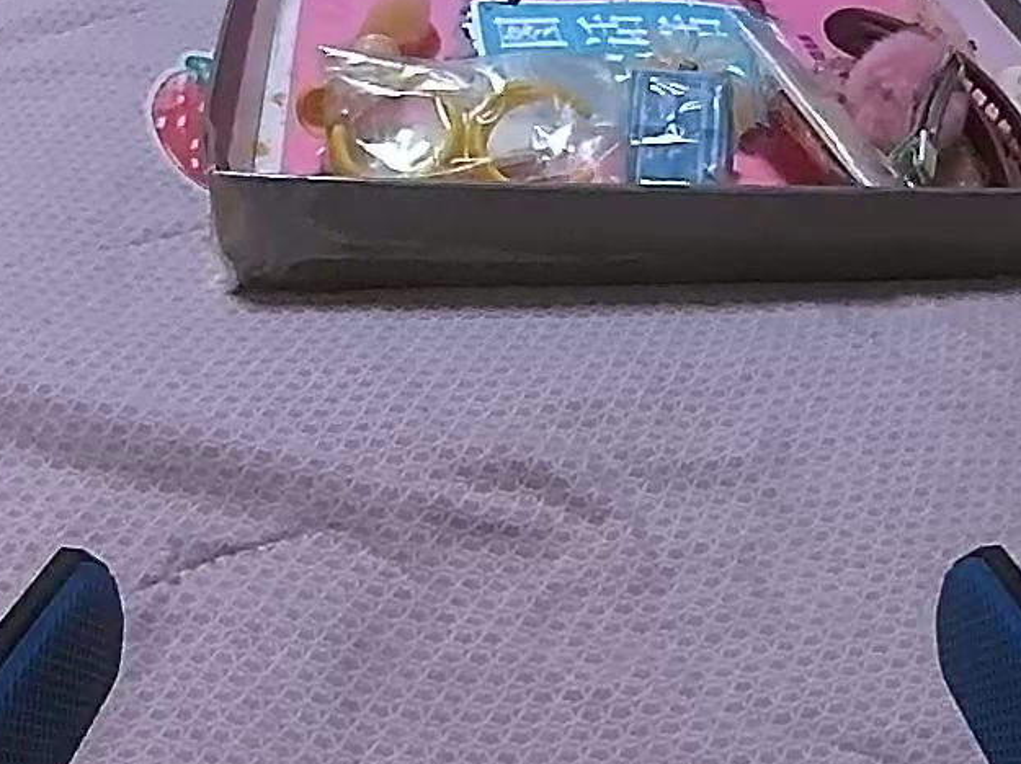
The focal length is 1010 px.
Input: Do you know how wide the small blue packet is in cm? Just the number.
Output: 3.1
Input: distance from camera to the fluffy pink hair clip in cm? Just the number.
Output: 29.9
Input: Is the small blue packet farther from the camera than the lilac quilted bedspread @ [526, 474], or is it the other way around?
Output: small blue packet
